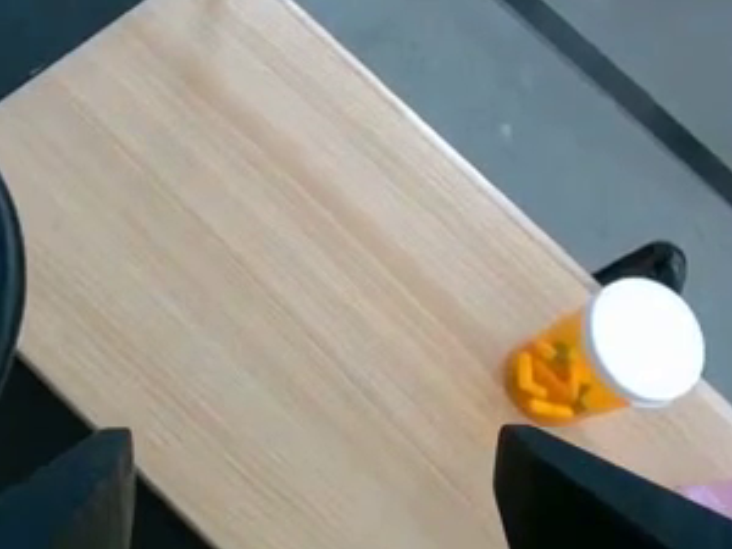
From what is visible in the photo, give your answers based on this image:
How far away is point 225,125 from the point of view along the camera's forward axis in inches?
13.43

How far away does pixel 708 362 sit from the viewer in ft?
4.991

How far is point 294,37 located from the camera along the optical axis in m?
0.371

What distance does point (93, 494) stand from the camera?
3.17 inches

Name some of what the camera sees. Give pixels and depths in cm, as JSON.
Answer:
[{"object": "white cap", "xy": [606, 359], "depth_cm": 28.2}, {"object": "flat light-wood shelf board", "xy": [289, 264], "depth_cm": 32.7}]

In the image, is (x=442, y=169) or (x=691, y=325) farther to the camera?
(x=442, y=169)

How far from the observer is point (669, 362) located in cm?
28.9

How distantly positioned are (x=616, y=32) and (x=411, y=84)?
20.04 inches

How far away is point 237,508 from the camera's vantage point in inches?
11.21

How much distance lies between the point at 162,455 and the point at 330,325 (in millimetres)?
86

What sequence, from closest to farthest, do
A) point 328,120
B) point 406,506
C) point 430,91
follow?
point 406,506, point 328,120, point 430,91

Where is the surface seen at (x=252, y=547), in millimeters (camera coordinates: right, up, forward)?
(-42, -100, 281)

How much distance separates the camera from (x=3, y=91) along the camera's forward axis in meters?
0.360

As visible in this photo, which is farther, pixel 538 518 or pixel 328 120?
pixel 328 120

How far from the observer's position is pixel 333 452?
305 mm

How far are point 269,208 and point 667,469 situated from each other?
203 millimetres

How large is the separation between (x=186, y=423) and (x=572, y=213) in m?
1.346

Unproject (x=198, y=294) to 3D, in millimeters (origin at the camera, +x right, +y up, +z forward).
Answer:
(-67, -8, 309)
